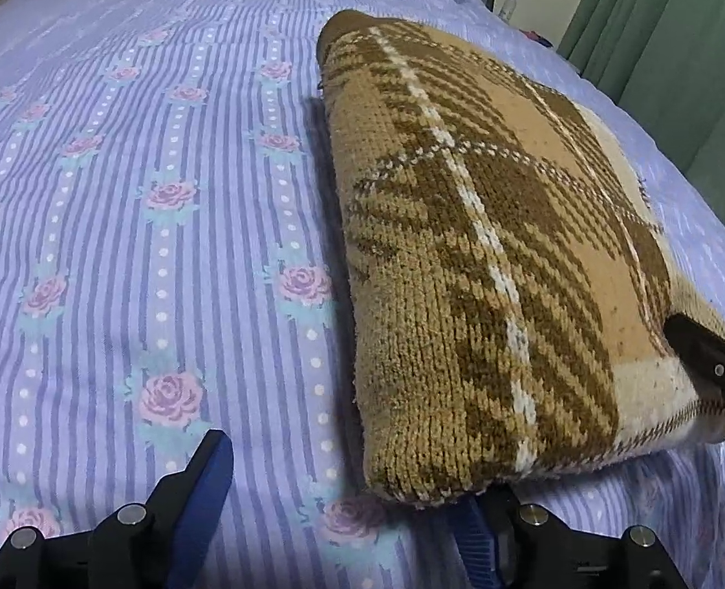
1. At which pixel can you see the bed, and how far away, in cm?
(89, 209), 13.1 centimeters
